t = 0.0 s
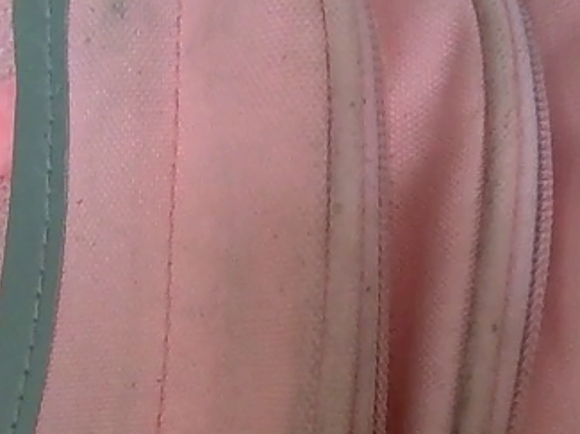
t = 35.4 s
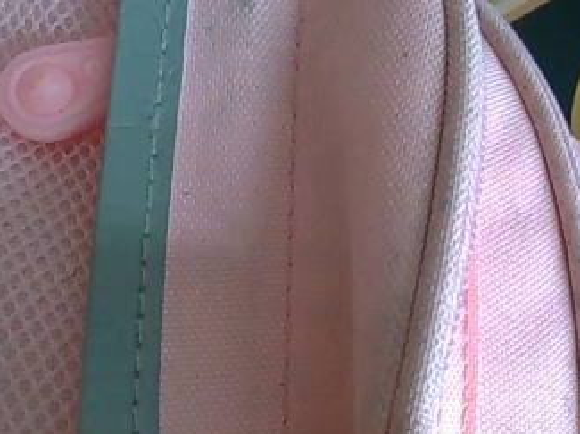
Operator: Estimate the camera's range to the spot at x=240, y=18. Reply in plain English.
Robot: It's about 133 mm away.
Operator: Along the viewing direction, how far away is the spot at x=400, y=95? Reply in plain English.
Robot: 105 mm from the camera.
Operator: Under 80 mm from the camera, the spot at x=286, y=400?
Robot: nope
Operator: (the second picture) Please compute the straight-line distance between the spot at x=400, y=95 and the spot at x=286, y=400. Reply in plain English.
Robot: It's about 51 mm.
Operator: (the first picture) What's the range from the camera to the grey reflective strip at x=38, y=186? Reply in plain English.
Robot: 116 mm from the camera.
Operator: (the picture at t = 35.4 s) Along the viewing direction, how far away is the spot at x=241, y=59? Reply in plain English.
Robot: About 131 mm from the camera.
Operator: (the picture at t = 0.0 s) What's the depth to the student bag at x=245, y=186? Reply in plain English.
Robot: It's about 107 mm away.
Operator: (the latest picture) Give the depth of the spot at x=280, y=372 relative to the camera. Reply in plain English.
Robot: Close to 114 mm.
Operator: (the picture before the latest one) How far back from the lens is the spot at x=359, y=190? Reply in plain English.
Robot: Maybe 92 mm.
